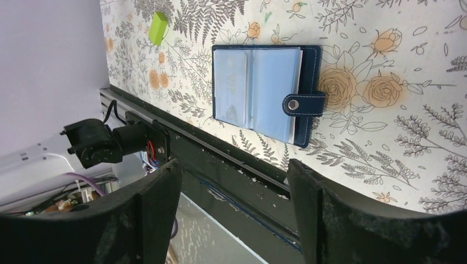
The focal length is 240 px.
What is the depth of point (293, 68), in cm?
22.8
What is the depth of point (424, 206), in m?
0.194
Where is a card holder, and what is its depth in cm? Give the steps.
Position in the image: (268, 100)
Edge pixels: (267, 136), (268, 45)
Size in pixels = √((268 - 267)² + (136 - 45)²) = 91 px
Real size ≈ 9.9 cm
Depth = focal length · real size / size in pixels = 240 · 9.9 / 91 = 26.1 cm
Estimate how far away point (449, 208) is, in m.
0.183
